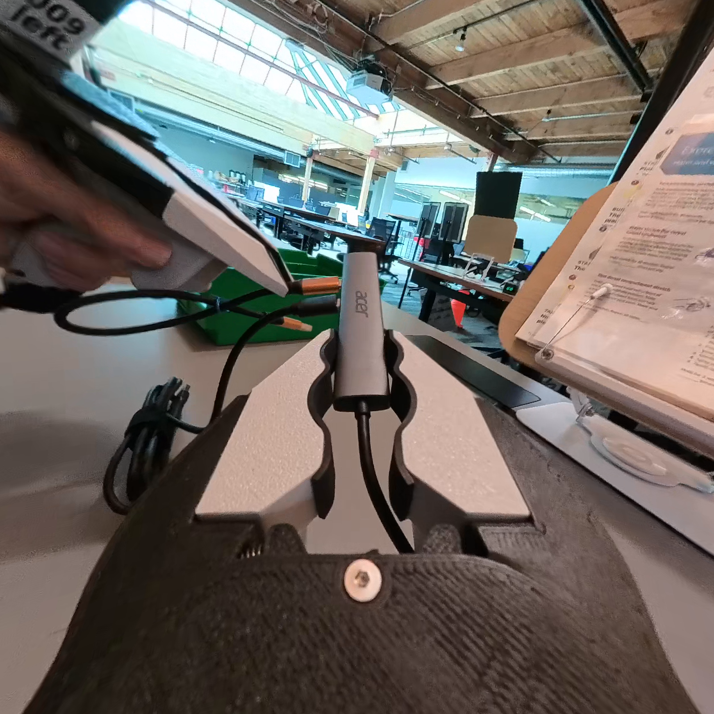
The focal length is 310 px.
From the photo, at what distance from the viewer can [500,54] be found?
435.4 centimetres

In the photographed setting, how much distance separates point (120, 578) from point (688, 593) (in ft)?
1.13

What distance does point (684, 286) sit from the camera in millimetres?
277

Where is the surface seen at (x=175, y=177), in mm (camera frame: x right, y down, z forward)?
(-88, -87, 156)

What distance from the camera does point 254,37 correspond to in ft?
16.63

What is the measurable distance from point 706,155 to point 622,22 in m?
5.06

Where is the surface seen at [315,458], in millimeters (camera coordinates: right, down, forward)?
(-10, 24, 74)

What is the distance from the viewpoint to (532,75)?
4.80m

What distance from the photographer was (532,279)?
1.203 feet

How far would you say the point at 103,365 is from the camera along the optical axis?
314 mm

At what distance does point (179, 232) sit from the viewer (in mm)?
146

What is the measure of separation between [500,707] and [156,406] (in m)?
0.25

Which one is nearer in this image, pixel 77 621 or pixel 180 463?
pixel 77 621

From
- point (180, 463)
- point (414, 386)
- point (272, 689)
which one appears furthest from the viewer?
point (414, 386)

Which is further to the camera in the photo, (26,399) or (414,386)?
(26,399)

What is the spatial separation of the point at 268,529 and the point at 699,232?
16.82 inches

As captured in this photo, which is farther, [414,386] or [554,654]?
[414,386]

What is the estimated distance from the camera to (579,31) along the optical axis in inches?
141.10

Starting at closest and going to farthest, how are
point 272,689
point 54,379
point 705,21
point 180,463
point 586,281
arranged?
point 272,689
point 180,463
point 54,379
point 586,281
point 705,21

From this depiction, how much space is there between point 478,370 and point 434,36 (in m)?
6.07

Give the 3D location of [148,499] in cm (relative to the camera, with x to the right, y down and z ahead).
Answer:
(-4.3, 3.0, 6.6)

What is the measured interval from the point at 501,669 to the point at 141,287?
198 mm

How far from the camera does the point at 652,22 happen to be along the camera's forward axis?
3080 millimetres
